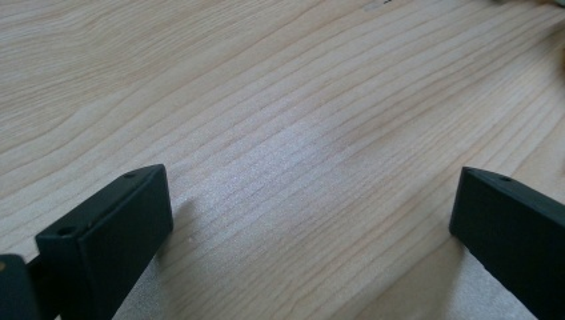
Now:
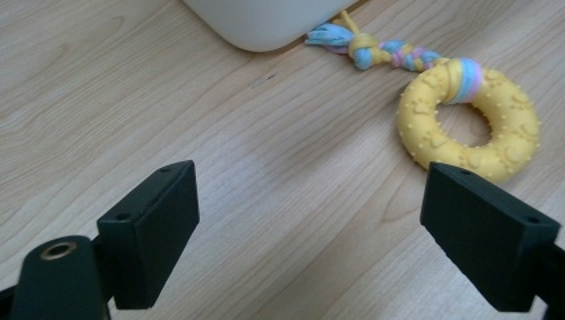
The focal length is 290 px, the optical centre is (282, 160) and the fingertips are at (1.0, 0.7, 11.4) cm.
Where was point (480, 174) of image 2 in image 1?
out of view
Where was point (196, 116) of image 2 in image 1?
[297, 34]
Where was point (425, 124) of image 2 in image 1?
out of view
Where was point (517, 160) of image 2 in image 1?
out of view
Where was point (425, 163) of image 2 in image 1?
out of view
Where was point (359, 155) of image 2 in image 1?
[516, 91]
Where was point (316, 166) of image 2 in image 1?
[458, 100]
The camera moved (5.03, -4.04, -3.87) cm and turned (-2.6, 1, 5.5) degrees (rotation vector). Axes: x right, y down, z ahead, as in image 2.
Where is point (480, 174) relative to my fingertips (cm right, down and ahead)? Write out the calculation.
Match in image 1: out of view, so can't triangulate
Estimated depth ≈ 13.8 cm
Right of the camera = (x − centre x) × depth / focal length = (480 − 282) × 13.8 / 290 = 9.4 cm
Down from the camera = (y − centre y) × depth / focal length = (174 − 160) × 13.8 / 290 = 0.7 cm
From the fingertips = (right, down, depth) − fingertips = (9.4, 0.7, 13.8) − (1.0, 0.7, 11.4) = (8.4, 0.0, 2.4) cm
Between the fingers? no
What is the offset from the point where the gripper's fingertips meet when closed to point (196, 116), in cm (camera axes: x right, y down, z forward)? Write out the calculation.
Match in image 1: (297, 34)
Lens distortion: small
Corrected for the turn = (297, 34) rotated by (2.6, -1, -5.5) degrees = (279, 17)
Parallax in y = 17 − 116 = -99 px
Pixels from centre = 17 − 160 = -143 px
Depth = (focal length × move down − pixels from centre × move ahead) / parallax = (290 × (-4.04) − (-143) × (-3.87)) / (-99) = (-1171.6 − 553.41) / (-99) = -1725.01 / (-99) = 17.4 cm
Right of the camera = (x − centre x) × depth / focal length = (196 − 282) × 17.4 / 290 = -5.2 cm
Down from the camera = (y − centre y) × depth / focal length = (116 − 160) × 17.4 / 290 = -2.6 cm
From the fingertips = (right, down, depth) − fingertips = (-5.2, -2.6, 17.4) − (1.0, 0.7, 11.4) = (-6.2, -3.3, 6.0) cm
Between the fingers? no
